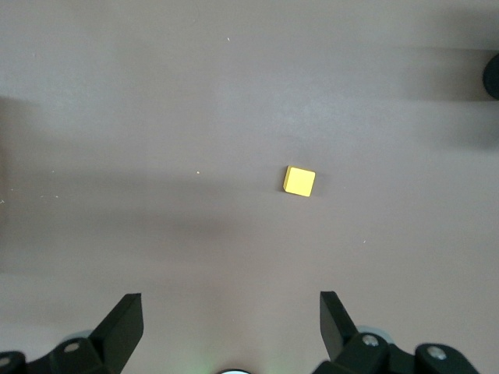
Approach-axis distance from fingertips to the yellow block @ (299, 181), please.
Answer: 43.4 centimetres
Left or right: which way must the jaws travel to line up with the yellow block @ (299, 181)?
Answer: right
